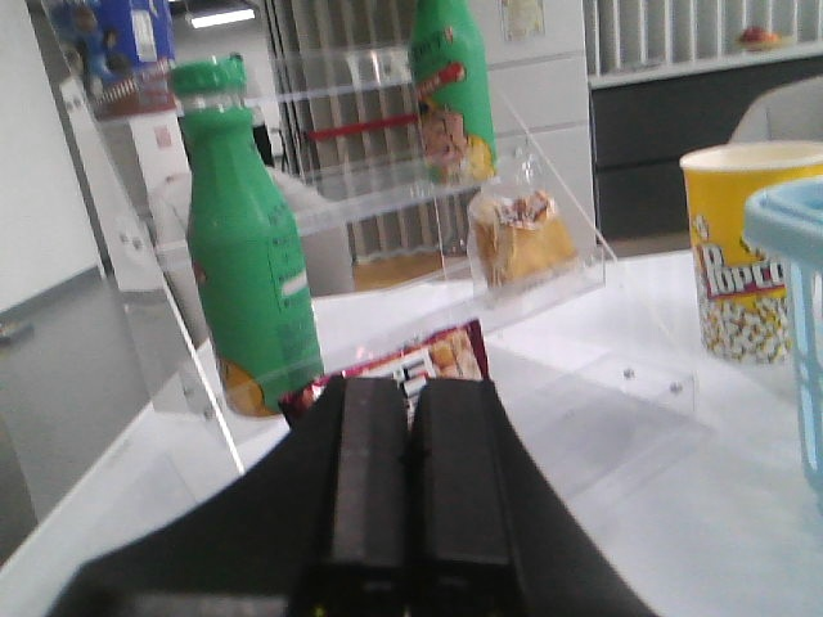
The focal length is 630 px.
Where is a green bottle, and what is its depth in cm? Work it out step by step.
Position in the image: (244, 238)
Edge pixels: (190, 247), (295, 223)
Apparent size = sqrt((295 - 190)**2 + (247 - 223)**2) = 108 px
Real size ~ 6.2 cm
Distance = focal length * real size / apparent size = 630 * 6.2 / 108 = 36.2 cm
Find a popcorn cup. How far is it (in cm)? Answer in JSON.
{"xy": [741, 289], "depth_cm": 55.5}
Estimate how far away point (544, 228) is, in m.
0.520
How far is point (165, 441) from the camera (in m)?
0.590
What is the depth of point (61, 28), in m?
0.434
